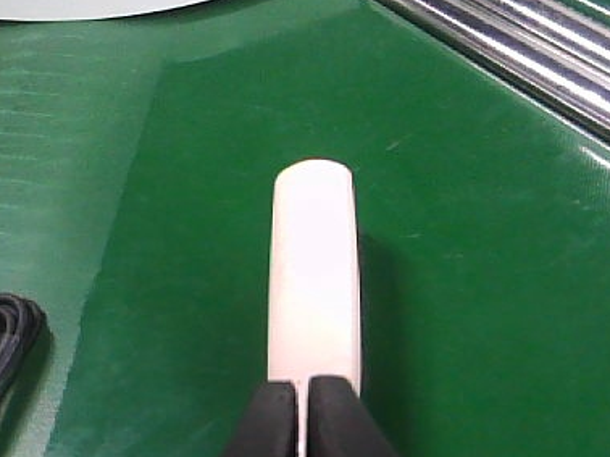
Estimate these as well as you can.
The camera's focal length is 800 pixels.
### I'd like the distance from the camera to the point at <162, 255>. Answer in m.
0.433

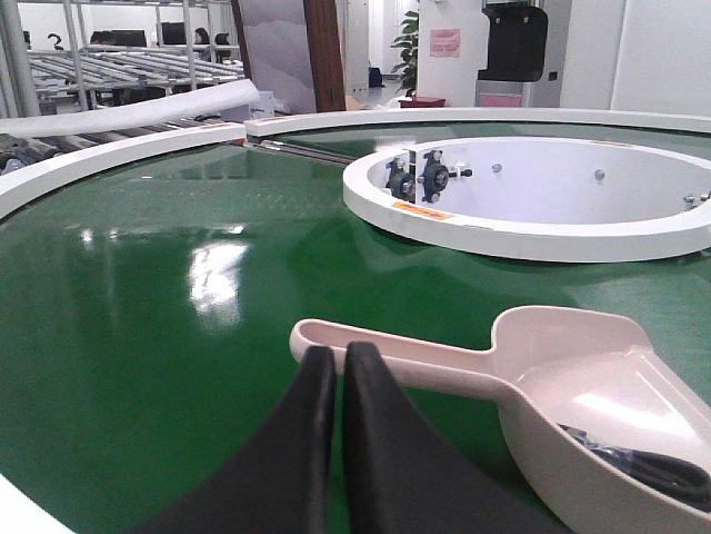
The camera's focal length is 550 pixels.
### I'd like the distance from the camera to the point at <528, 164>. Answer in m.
1.130

